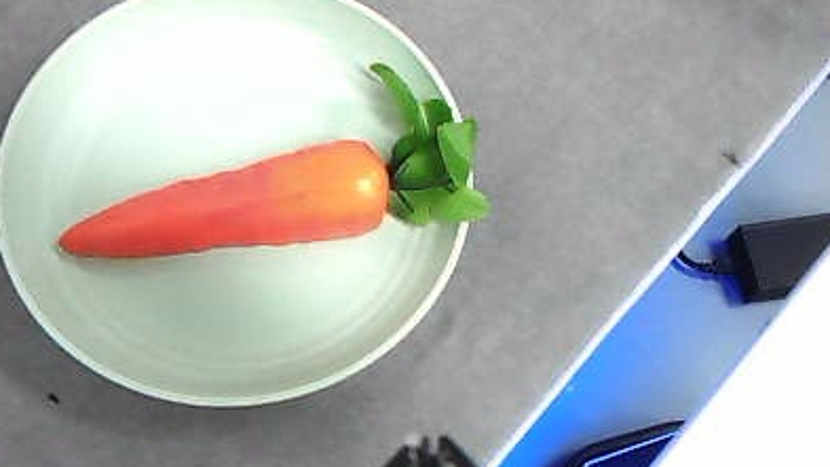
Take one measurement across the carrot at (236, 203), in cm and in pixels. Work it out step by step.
True size ≈ 13.5 cm
Opposite edges: (70, 227), (388, 182)
Size in the image = √((388 − 70)² + (227 − 182)²) = 321 px
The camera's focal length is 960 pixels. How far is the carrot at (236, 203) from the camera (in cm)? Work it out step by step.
Depth = focal length × true size / size in the image = 960 × 13.5 / 321 = 40.4 cm
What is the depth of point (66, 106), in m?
0.421
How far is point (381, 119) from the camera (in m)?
0.443
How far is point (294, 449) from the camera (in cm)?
39.8
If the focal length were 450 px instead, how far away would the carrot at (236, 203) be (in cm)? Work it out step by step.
Depth = focal length × true size / size in the image = 450 × 13.5 / 321 = 18.9 cm
